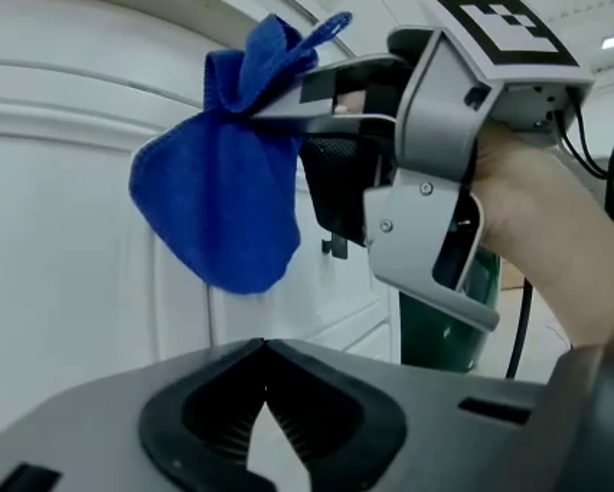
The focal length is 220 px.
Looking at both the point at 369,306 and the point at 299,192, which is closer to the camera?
the point at 299,192

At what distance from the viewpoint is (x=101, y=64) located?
3.15 inches

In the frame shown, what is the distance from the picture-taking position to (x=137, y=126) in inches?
4.01

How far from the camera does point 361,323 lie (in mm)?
270

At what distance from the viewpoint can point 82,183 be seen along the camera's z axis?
7.8 centimetres

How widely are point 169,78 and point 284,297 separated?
210 mm

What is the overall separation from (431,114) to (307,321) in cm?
18.2

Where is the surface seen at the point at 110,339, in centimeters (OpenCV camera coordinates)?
(-9.9, 5.1, 8.0)

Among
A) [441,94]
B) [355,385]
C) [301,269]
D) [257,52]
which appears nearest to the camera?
[355,385]

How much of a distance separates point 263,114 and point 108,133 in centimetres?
9.7

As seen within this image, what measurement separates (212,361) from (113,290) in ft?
0.247

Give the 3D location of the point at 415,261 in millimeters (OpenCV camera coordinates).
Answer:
(55, 8, 106)

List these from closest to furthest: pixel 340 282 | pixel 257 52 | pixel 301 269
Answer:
pixel 257 52
pixel 301 269
pixel 340 282

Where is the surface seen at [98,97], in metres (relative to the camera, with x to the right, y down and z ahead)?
(-0.129, -0.097, 0.081)

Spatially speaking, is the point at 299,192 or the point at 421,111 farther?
the point at 299,192

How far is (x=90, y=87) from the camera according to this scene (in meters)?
0.076

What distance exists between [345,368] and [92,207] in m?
0.142

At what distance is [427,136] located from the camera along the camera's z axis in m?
0.084

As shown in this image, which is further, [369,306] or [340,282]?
[369,306]

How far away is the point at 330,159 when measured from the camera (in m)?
0.123

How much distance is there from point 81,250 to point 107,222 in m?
0.021

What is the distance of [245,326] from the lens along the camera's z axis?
0.143m

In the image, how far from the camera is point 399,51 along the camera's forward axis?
0.093 m
